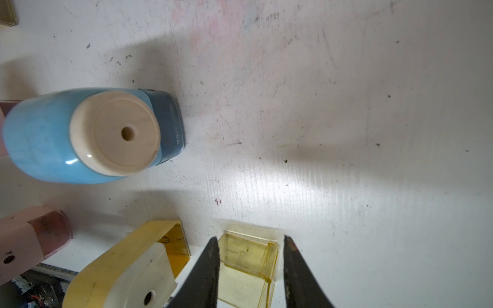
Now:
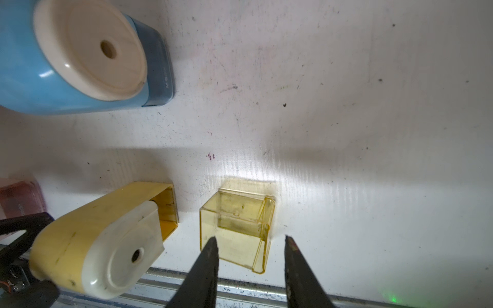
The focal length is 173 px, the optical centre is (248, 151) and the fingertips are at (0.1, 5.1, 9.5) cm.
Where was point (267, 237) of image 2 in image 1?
[271, 279]
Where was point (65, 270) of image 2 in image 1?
out of view
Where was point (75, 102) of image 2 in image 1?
[96, 180]
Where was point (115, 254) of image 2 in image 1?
[127, 301]
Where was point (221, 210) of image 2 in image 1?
[228, 250]
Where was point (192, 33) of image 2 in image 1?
[200, 95]
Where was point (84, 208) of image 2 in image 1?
[104, 256]
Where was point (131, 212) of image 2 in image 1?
[141, 258]
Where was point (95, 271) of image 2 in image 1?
out of view
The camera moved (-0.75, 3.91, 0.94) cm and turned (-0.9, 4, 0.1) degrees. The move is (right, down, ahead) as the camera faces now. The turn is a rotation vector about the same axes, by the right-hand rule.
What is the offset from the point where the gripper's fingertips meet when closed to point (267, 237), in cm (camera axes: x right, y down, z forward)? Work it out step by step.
Same point in image 1: (271, 279)
Lens distortion: small
With the camera's turn undone = (271, 279) rotated by (0.9, -4, -0.1) degrees = (259, 274)
Disparity in y = 274 - 237 = 37 px
Pixels from centre = 274 - 151 = 123 px
Depth = (focal length × move down - pixels from centre × move ahead) / disparity = (173 × 3.91 - 123 × 0.94) / 37 = (676.43 - 115.62) / 37 = 560.81 / 37 = 15.2 cm
Right of the camera ≈ 1.6 cm
Down from the camera ≈ 7.0 cm
Offset = (right, down, depth) - fingertips = (1.6, 7.0, 15.2) - (0.1, 5.1, 9.5) = (1.5, 1.9, 5.7) cm
Between the fingers? no
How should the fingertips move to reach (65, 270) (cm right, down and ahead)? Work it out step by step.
Same point in image 1: out of view, so can't triangulate
Depth ≈ 10.3 cm
Right of the camera ≈ -11.0 cm
Down from the camera ≈ 6.6 cm
Offset = (right, down, depth) - fingertips = (-11.0, 6.6, 10.3) - (0.1, 5.1, 9.5) = (-11.1, 1.5, 0.8) cm
Between the fingers? no
